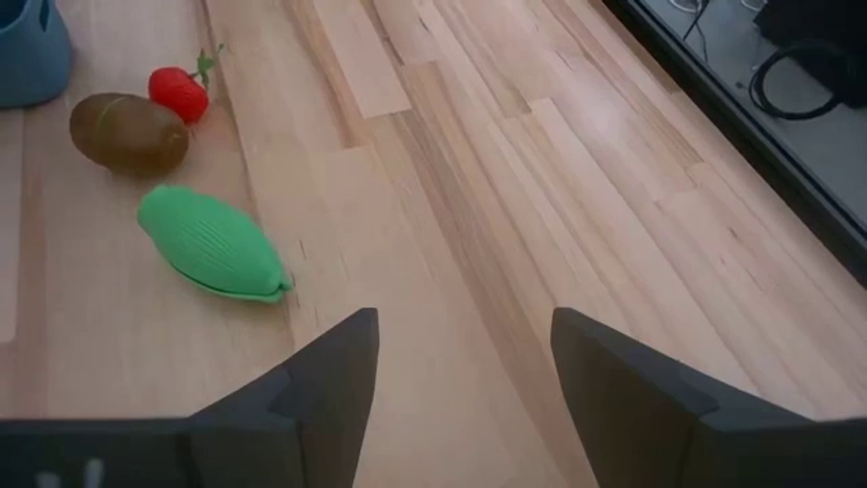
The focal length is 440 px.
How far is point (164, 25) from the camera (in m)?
0.38
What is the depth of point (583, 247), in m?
0.31
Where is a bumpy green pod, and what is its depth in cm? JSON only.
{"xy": [212, 243], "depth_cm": 23.8}
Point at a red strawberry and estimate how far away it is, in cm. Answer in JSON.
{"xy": [176, 92], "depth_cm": 30.3}
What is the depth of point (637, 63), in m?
0.42
